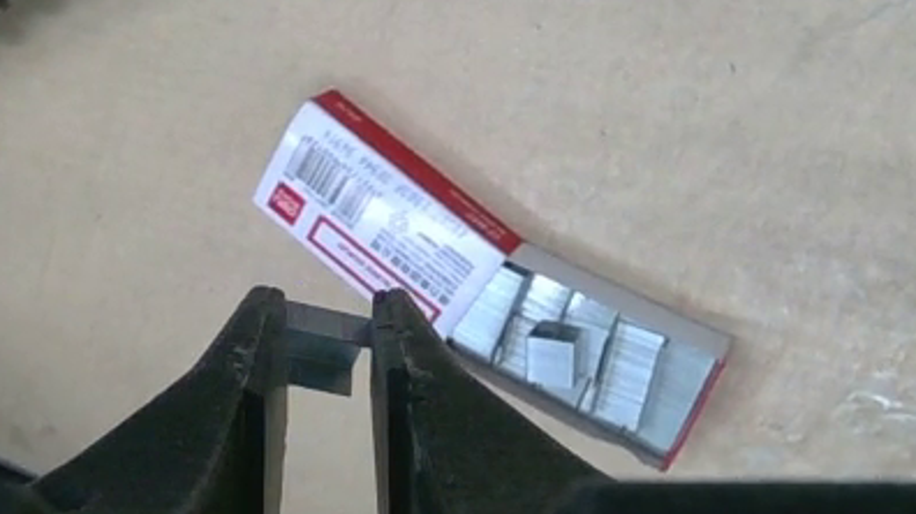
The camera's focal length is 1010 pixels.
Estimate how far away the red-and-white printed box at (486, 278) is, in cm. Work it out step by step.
Real size ≈ 12.8 cm
Edges: (278, 147), (697, 411)
Size in the image = √((697 - 278)² + (411 - 147)²) = 495 px
Depth = focal length × real size / size in the image = 1010 × 12.8 / 495 = 26.1 cm
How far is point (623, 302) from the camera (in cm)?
25.2
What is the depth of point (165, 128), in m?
0.317
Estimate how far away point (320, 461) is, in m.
0.324
